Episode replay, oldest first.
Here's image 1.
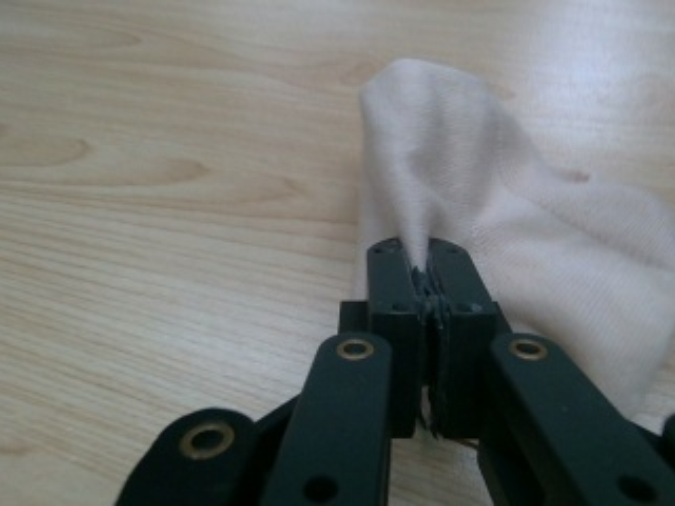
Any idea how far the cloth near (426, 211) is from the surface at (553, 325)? approximately 3.8 centimetres
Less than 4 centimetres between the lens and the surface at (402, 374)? no
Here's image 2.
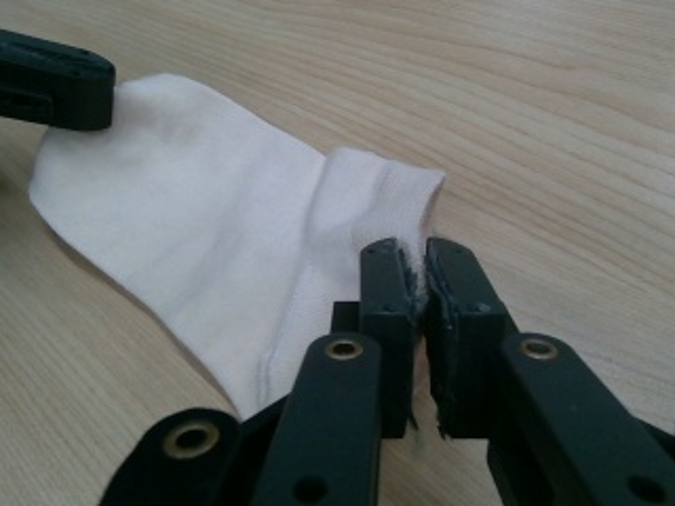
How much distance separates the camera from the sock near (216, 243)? approximately 16.5 centimetres
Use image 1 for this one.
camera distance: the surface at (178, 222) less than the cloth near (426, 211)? no
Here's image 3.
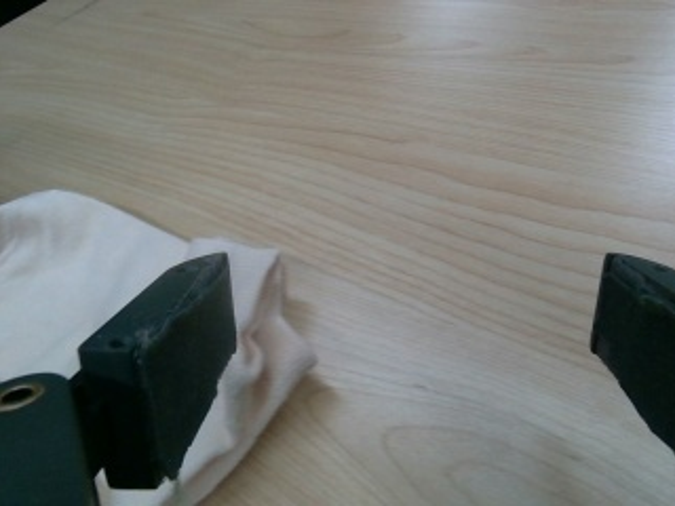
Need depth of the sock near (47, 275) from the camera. approximately 22.4 centimetres
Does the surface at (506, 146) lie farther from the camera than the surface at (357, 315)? yes
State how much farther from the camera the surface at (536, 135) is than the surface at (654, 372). approximately 13.2 centimetres
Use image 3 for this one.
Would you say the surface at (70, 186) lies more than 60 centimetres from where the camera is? no
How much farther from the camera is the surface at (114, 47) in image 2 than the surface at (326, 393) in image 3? 11.8 centimetres
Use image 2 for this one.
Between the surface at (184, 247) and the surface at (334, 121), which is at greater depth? the surface at (334, 121)
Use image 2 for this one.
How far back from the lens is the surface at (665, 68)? approximately 17.1 centimetres
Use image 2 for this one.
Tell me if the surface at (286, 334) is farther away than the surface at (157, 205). no
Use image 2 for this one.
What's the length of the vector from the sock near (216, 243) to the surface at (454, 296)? approximately 10.7 centimetres
